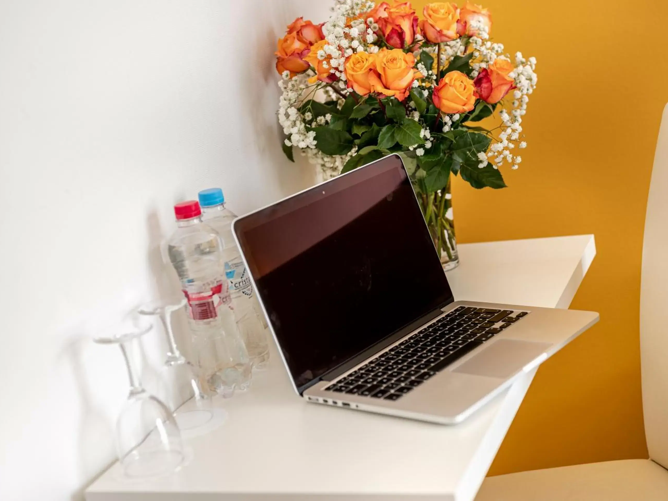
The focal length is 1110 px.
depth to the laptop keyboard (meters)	1.24
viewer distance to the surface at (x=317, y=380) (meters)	1.20
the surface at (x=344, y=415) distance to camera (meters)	1.15
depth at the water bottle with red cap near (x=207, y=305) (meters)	1.19
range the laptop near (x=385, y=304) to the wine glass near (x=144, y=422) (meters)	0.32
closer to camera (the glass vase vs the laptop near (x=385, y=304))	laptop
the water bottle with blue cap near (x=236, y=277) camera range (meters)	1.30
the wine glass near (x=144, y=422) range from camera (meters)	1.12
